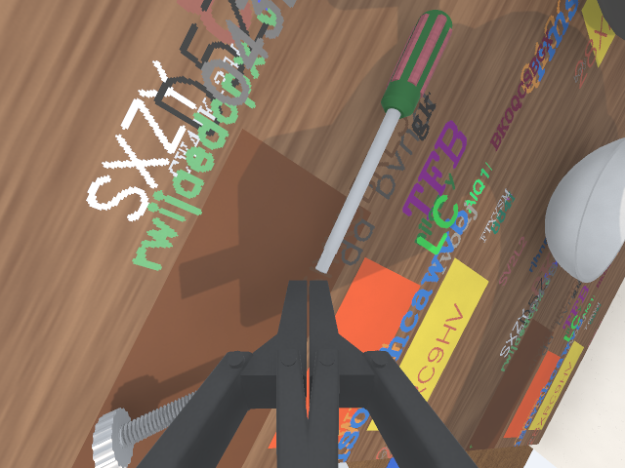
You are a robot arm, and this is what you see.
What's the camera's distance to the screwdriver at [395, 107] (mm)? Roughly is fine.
about 108mm
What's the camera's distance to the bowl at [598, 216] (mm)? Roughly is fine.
about 235mm
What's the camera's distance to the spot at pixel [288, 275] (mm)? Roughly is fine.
about 117mm
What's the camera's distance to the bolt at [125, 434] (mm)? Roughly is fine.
about 89mm
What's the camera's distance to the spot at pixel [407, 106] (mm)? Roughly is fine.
about 107mm
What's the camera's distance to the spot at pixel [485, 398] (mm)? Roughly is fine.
about 249mm
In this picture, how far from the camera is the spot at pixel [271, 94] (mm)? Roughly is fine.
about 95mm
